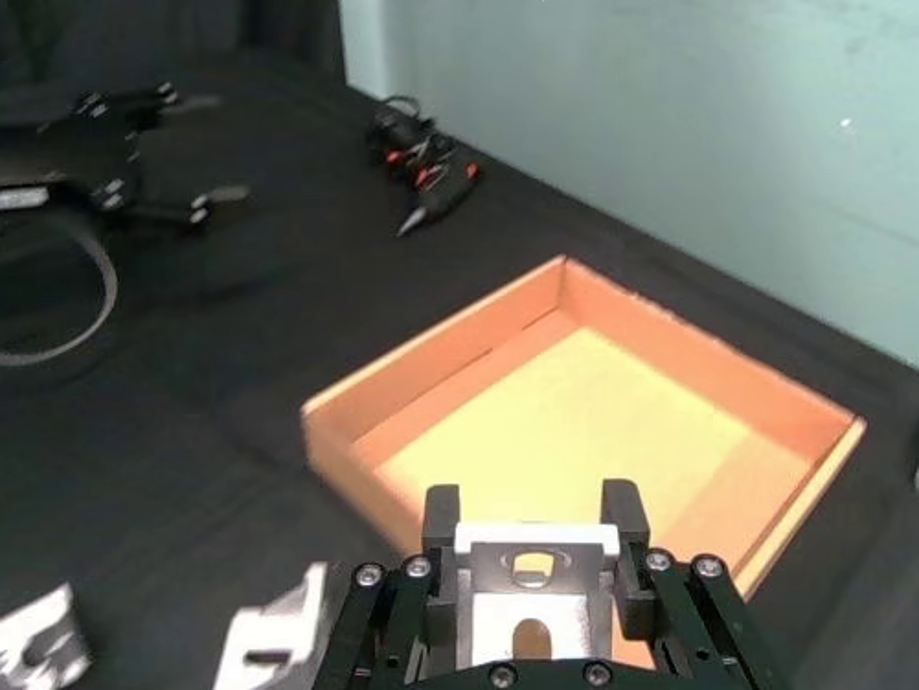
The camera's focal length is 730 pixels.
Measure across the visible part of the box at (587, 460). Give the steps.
Real size ~ 20.4 cm
Opposite edges: (391, 352), (772, 562)
Size in pixels = sqrt((772 - 391)**2 + (562 - 352)**2) = 435 px
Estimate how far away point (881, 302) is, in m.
0.74
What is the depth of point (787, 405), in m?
0.39
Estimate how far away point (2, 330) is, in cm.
43.4
